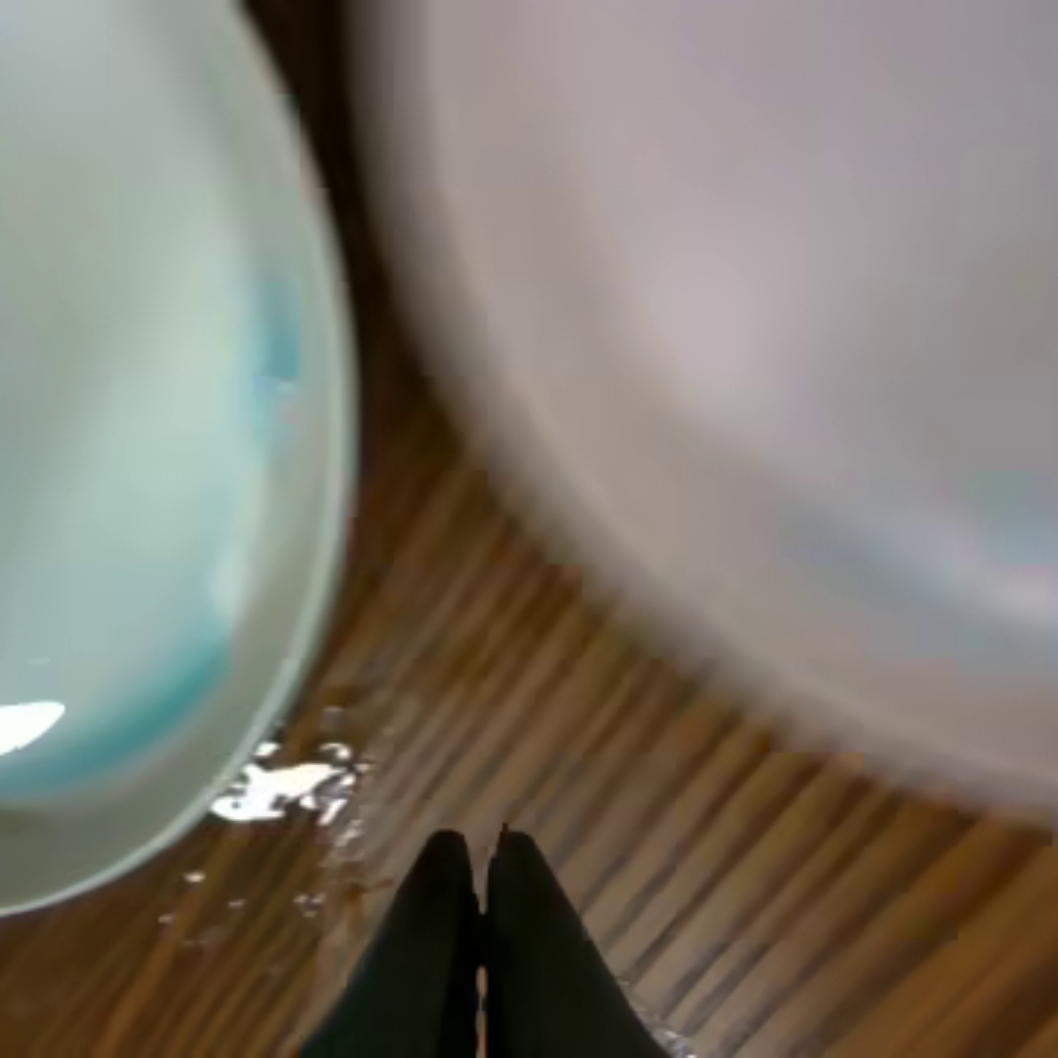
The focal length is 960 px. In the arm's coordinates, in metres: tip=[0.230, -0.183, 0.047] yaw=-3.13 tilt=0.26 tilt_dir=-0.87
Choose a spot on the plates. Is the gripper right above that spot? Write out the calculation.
Plates: at (92, 633)
Where the gripper would land: (543, 664)
Error right in the image ≈ -0.078 m
Error up in the image ≈ 0.000 m
Image right, in the arm's axes = (cos(yaw), sin(yaw)) = (cos(-3.13), sin(-3.13)) = (-1.000, -0.012)
Image up, in the arm's axes = (-sin(yaw), cos(yaw)) = (0.012, -1.000)
Move = error right × image right + error up × image up = -0.078 × (-1.000, -0.012) + 0.000 × (0.012, -1.000) = (0.078, 0.001) m
Target = tip + move = (0.230, -0.183) + (0.078, 0.001) = (0.308, -0.182) m
Distance to move = √(0.078² + 0.001²) = 0.078 m
Lined up (within 0.02 m)? 0.078 ≥ 0.02, so no
